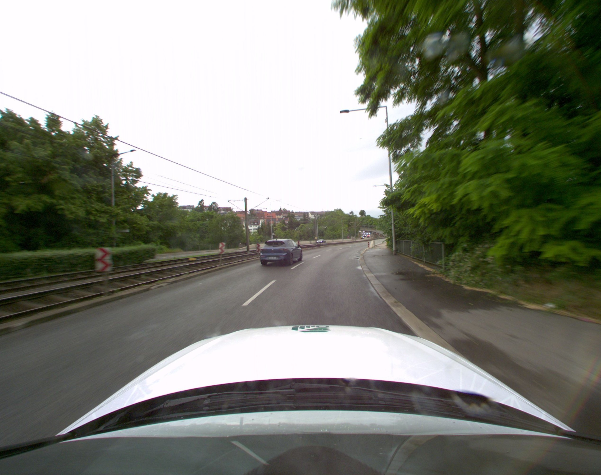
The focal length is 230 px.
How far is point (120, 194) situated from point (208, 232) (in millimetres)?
23617

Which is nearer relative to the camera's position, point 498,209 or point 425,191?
point 498,209

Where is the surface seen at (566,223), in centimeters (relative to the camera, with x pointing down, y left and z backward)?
(-22, -442, -366)

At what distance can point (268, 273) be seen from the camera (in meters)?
9.84

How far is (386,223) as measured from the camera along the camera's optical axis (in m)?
16.8

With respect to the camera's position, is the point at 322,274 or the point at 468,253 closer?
the point at 468,253

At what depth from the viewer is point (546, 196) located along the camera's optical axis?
3.94 m

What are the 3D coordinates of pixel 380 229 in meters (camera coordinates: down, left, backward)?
(-0.63, -6.34, -17.87)

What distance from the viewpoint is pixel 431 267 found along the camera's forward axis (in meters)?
9.08

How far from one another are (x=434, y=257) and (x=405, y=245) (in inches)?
195

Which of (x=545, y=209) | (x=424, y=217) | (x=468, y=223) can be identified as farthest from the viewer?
(x=424, y=217)

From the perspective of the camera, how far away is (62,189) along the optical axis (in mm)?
20543

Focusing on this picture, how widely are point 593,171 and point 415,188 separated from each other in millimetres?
3613

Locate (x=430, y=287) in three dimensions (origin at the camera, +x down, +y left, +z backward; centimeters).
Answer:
(133, -350, -604)

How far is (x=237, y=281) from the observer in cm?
825

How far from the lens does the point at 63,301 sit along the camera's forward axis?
20.5 ft

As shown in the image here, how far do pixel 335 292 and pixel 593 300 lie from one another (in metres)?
4.70

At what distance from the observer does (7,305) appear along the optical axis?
6286 mm

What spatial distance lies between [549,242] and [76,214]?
29.8 metres

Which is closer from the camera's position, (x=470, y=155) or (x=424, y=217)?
(x=470, y=155)

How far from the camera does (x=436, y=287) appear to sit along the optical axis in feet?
19.9

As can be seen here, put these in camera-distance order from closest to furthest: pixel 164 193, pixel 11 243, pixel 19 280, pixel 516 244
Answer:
pixel 516 244 → pixel 19 280 → pixel 11 243 → pixel 164 193

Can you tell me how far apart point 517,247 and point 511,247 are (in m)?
0.27
